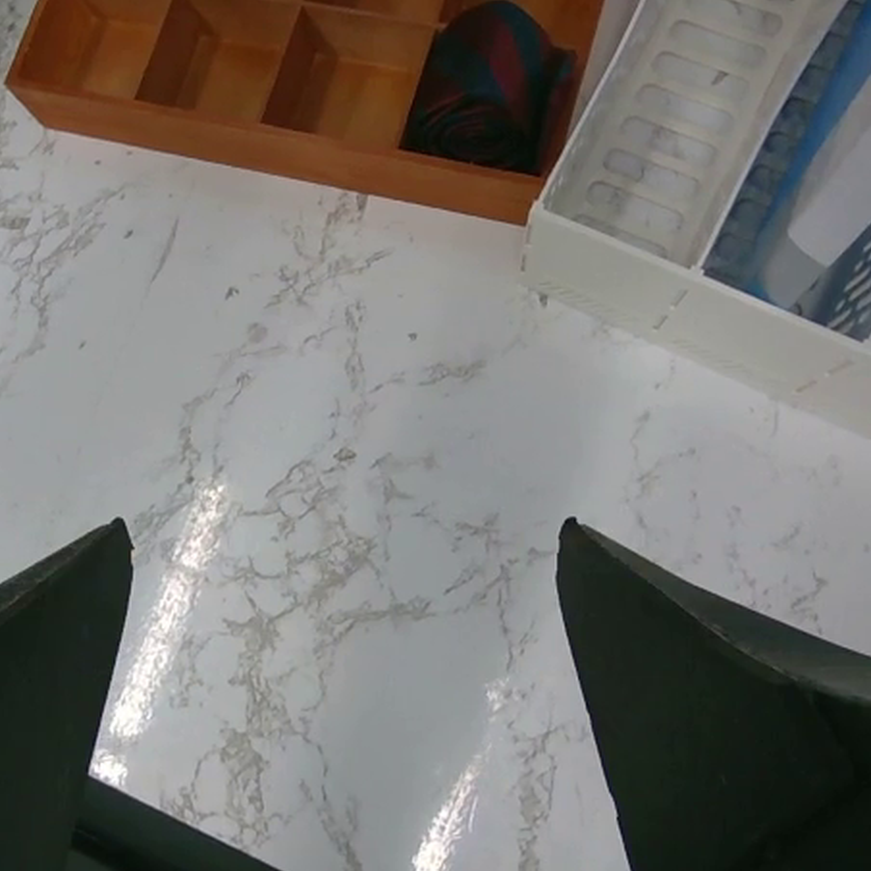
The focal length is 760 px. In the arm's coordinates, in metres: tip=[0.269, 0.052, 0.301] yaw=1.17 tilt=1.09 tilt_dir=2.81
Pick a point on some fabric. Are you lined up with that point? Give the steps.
Fabric: at (490, 103)
Spot straight below the gripper: (416, 586)
Gap right in the image ≈ 0.050 m
Gap up in the image ≈ 0.247 m
Image right, in the arm's axes = (cos(yaw), sin(yaw)) = (cos(1.17), sin(1.17)) = (0.390, 0.921)
Image up, in the arm's axes = (-sin(yaw), cos(yaw)) = (-0.921, 0.390)
Move = gap right × image right + gap up × image up = 0.050 × (0.390, 0.921) + 0.247 × (-0.921, 0.390) = (-0.208, 0.142) m
Target = tip + move = (0.269, 0.052) + (-0.208, 0.142) = (0.061, 0.194) m
Distance to move = √((-0.208)² + 0.142²) = 0.252 m
Lined up (within 0.02 m)? 0.252 ≥ 0.02, so no
